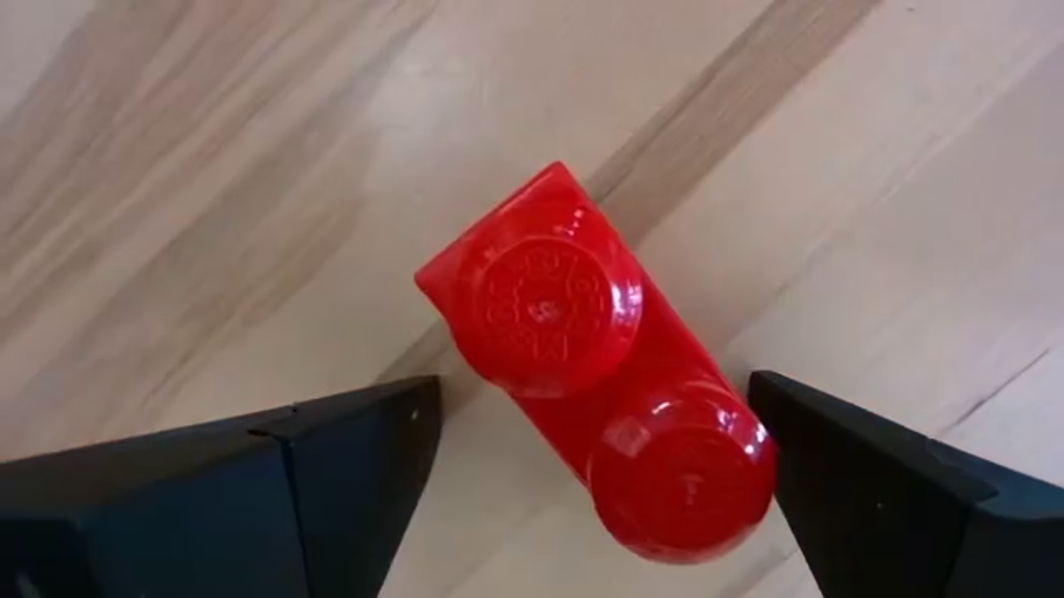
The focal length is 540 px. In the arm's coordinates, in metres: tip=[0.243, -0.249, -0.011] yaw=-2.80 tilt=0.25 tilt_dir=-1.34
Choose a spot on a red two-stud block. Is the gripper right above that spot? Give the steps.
Red two-stud block: at (571, 333)
Going straight down, the gripper lands at: (587, 397)
Error right in the picture ≈ -0.007 m
Error up in the picture ≈ 0.019 m
Picture right, in the arm's axes = (cos(yaw), sin(yaw)) = (cos(-2.80), sin(-2.80)) = (-0.942, -0.335)
Picture up, in the arm's axes = (-sin(yaw), cos(yaw)) = (0.335, -0.942)
Move = error right × picture right + error up × picture up = -0.007 × (-0.942, -0.335) + 0.019 × (0.335, -0.942) = (0.013, -0.016) m
Goal = tip + move = (0.243, -0.249) + (0.013, -0.016) = (0.256, -0.265) m
Length of the move = √(0.013² + (-0.016)²) = 0.021 m
Lined up (within 0.02 m)? 0.021 ≥ 0.02, so no
